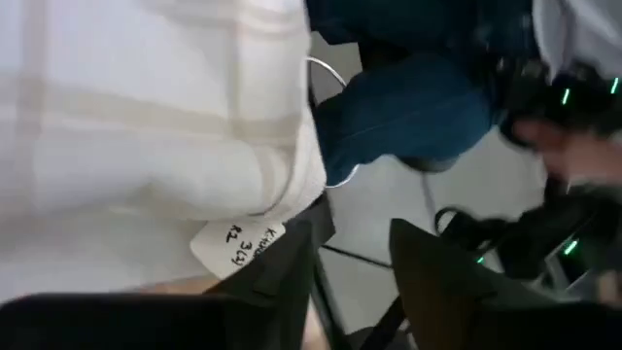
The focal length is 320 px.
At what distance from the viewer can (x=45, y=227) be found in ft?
0.363

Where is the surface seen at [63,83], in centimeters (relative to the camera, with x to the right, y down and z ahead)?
(-9.8, -3.7, 12.1)

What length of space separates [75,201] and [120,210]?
1.6 cm

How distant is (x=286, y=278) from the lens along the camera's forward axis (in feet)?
0.211

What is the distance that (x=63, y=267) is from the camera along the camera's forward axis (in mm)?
112

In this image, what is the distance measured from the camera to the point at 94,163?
0.409 ft

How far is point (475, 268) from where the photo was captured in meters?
0.066

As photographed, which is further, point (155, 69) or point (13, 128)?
point (155, 69)

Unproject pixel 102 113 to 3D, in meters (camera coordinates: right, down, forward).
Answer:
(-0.088, -0.027, 0.130)

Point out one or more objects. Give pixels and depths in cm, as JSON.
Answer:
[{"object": "white tag", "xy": [238, 242], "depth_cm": 16.7}]

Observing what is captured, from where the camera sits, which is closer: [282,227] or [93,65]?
[93,65]

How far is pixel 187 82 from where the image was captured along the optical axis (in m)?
0.159

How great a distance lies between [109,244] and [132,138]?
46mm

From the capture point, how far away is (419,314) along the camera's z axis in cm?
7.8

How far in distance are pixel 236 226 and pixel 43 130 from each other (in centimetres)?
9.1

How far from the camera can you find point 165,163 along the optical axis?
0.142 m

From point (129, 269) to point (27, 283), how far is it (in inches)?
1.23
